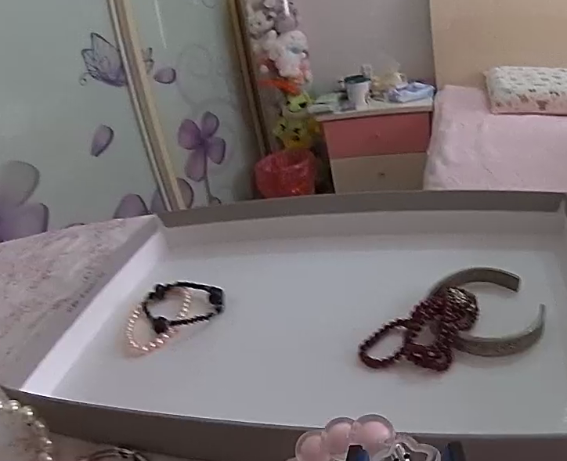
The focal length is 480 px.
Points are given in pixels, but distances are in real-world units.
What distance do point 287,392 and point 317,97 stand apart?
2.179m

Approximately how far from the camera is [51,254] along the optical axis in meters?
0.518

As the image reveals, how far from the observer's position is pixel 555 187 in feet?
3.351

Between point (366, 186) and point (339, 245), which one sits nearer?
point (339, 245)

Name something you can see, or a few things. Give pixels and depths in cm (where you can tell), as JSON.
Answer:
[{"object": "dark red bead strand", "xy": [415, 339]}, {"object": "silver cuff", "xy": [501, 343], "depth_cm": 20.9}]

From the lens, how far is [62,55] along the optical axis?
1265 millimetres

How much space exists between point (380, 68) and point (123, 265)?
79.37 inches

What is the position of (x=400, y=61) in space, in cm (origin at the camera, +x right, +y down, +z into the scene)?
(48.9, -79.5, 209.5)

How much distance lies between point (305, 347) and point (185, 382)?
0.231 ft

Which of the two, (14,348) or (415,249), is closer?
(415,249)

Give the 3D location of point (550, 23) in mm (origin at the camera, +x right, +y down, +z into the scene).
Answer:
(1040, -953, 1709)

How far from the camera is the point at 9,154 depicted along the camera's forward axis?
3.629 ft

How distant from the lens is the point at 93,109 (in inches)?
55.26

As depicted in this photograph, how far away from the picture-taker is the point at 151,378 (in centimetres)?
26.9

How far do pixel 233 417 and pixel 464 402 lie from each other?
0.111 metres

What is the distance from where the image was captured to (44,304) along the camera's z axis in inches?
16.05

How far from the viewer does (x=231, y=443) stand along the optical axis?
183mm

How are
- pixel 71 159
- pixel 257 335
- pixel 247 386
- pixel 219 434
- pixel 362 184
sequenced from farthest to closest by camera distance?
pixel 362 184, pixel 71 159, pixel 257 335, pixel 247 386, pixel 219 434
